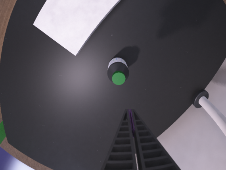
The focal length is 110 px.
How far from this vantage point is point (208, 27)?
0.281 metres

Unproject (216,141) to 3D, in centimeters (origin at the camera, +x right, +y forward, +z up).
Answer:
(44.9, 30.8, -25.2)

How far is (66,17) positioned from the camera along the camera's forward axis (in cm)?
26.9

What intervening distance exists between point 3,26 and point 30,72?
4.158 ft

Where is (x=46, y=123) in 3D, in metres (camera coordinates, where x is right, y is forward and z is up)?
(-0.338, 0.485, -0.196)

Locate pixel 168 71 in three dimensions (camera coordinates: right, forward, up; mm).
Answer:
(194, 364, 46)

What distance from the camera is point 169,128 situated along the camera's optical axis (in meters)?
0.622

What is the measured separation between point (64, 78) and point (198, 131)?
0.653 meters

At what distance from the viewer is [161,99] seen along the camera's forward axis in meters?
0.413

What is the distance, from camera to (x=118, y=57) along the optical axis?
337 mm

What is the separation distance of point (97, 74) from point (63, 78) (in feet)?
0.416

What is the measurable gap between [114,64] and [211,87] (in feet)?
1.904

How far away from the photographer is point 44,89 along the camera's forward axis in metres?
0.401

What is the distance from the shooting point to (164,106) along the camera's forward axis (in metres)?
0.427

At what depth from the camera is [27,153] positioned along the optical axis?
0.686 m

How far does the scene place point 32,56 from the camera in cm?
34.3

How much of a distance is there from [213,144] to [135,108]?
411 mm

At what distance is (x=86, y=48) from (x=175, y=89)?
0.352 meters
